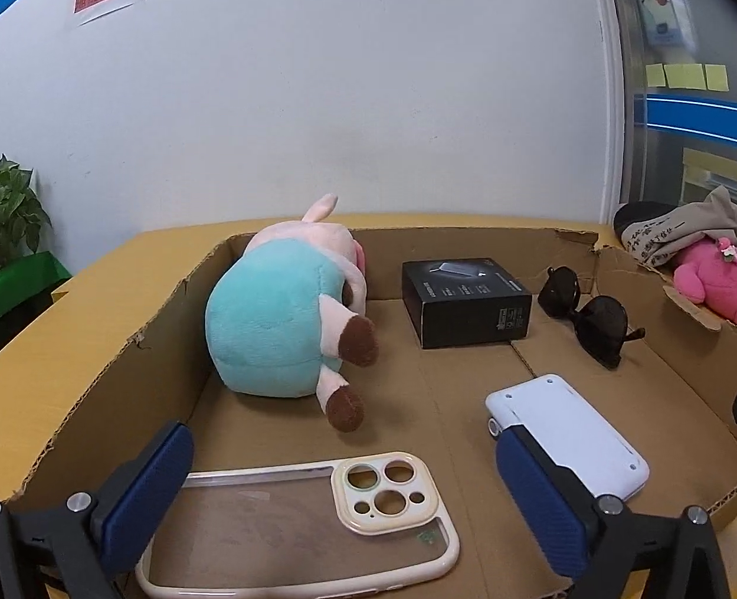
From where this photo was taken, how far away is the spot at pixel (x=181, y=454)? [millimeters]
88mm

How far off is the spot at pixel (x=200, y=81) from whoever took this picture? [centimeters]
67.3cm

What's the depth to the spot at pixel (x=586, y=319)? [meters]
0.295m

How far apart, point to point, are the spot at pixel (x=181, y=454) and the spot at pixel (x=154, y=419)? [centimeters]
10.7cm

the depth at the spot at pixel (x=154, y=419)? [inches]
6.7in

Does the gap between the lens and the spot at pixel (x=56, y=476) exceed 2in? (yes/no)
yes

